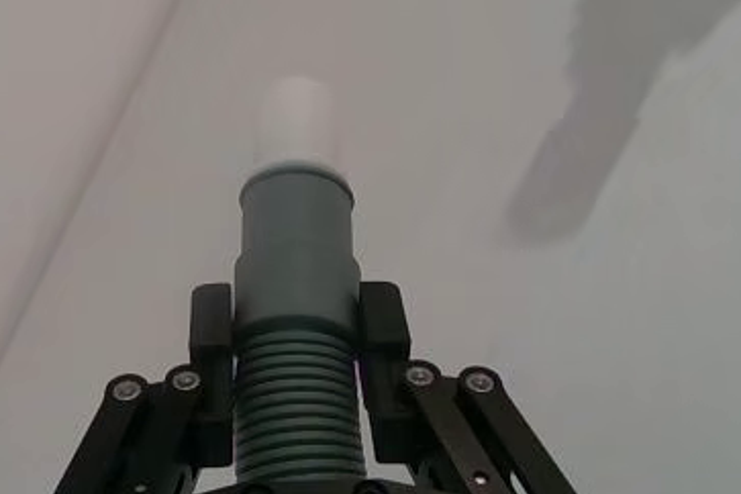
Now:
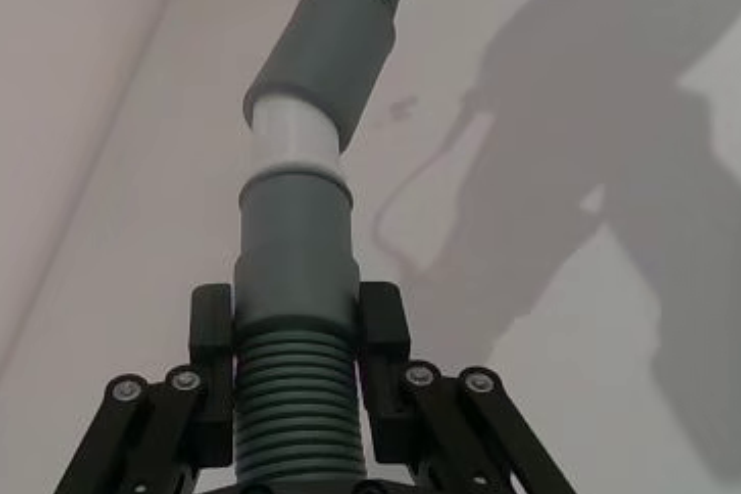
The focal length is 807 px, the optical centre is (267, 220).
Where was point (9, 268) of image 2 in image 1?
[99, 84]
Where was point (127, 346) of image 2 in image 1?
[220, 157]
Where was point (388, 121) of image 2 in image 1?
out of view
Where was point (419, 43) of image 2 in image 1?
out of view
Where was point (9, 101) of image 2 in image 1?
out of view
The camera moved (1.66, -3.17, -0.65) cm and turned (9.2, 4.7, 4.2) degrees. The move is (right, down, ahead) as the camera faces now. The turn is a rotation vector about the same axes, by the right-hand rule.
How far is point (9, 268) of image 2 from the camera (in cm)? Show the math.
In image 1: (99, 84)
Lens distortion: small
Without the rotation = (99, 84) rotated by (-9.2, -4.7, -4.2) degrees = (26, 228)
Shift in y = 228 - 268 = -40 px
Pixels from centre = 228 - 220 = 8 px
Depth = (focal length · move down - pixels from centre · move ahead) / shift = (807 · (-3.17) - 8 · (-0.65)) / (-40) = (-2558.19 - (-5.2)) / (-40) = -2552.99 / (-40) = 63.8 cm
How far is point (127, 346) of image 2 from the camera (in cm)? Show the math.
In image 1: (220, 157)
Lens distortion: small
Without the rotation = (220, 157) rotated by (-9.2, -4.7, -4.2) degrees = (153, 293)
Shift in y = 293 - 346 = -53 px
Pixels from centre = 293 - 220 = 73 px
Depth = (focal length · move down - pixels from centre · move ahead) / shift = (807 · (-3.17) - 73 · (-0.65)) / (-53) = (-2558.19 - (-47.45)) / (-53) = -2510.74 / (-53) = 47.4 cm
